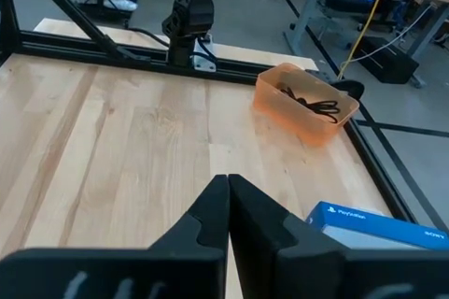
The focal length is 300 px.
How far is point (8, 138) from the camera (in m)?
0.468
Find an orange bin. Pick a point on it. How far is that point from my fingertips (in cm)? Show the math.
Where the fingertips would meet: pixel (226, 185), depth ≈ 10.9 cm
Orange bin: pixel (310, 124), depth ≈ 57.3 cm
Ahead = object depth - fingertip depth = 57.3 - 10.9 = 46.4 cm
Right of the fingertips ≈ 20.5 cm
Down from the fingertips ≈ -3.5 cm
Straight-line distance = sqrt(ahead^2 + right^2 + down^2) = sqrt(46.4^2 + 20.5^2 + (-3.5)^2) = 50.8 cm
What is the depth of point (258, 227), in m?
0.067
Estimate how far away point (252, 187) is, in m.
0.093
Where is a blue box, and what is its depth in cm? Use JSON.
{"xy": [364, 230], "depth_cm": 37.5}
